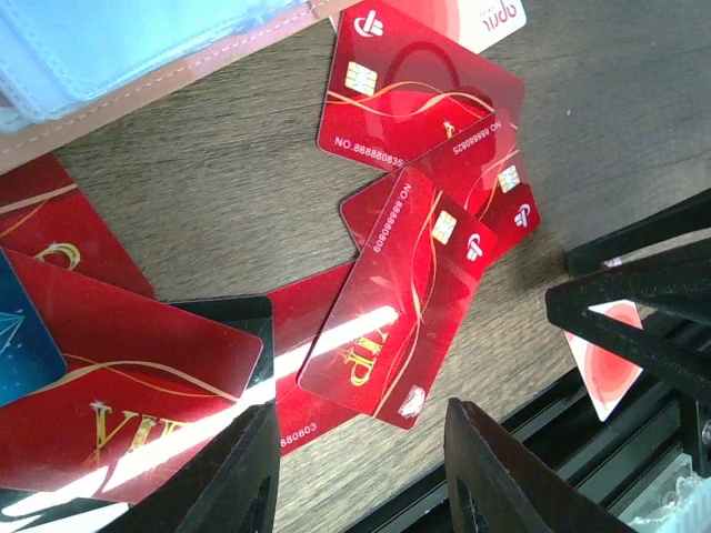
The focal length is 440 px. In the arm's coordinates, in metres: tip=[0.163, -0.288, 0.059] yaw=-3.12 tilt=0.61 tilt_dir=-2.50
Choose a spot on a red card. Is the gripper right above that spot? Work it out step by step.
Red card: at (381, 347)
Where the gripper would land: (283, 367)
Error right in the image ≈ 0.037 m
Error up in the image ≈ 0.001 m
Image right, in the arm's axes = (cos(yaw), sin(yaw)) = (cos(-3.12), sin(-3.12)) = (-1.000, -0.022)
Image up, in the arm's axes = (-sin(yaw), cos(yaw)) = (0.022, -1.000)
Move = error right × image right + error up × image up = 0.037 × (-1.000, -0.022) + 0.001 × (0.022, -1.000) = (-0.037, -0.002) m
New position = tip + move = (0.163, -0.288) + (-0.037, -0.002) = (0.126, -0.290) m
Length of the move = √((-0.037)² + (-0.002)²) = 0.037 m
Lined up (within 0.02 m)? 0.037 ≥ 0.02, so no
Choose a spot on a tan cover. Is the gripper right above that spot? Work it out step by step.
Tan cover: at (38, 139)
Where the gripper would land: (283, 367)
Error right in the image ≈ -0.060 m
Error up in the image ≈ 0.065 m
Image right, in the arm's axes = (cos(yaw), sin(yaw)) = (cos(-3.12), sin(-3.12)) = (-1.000, -0.022)
Image up, in the arm's axes = (-sin(yaw), cos(yaw)) = (0.022, -1.000)
Move = error right × image right + error up × image up = -0.060 × (-1.000, -0.022) + 0.065 × (0.022, -1.000) = (0.061, -0.064) m
New position = tip + move = (0.163, -0.288) + (0.061, -0.064) = (0.224, -0.352) m
Length of the move = √(0.061² + (-0.064)²) = 0.088 m
Lined up (within 0.02 m)? 0.088 ≥ 0.02, so no
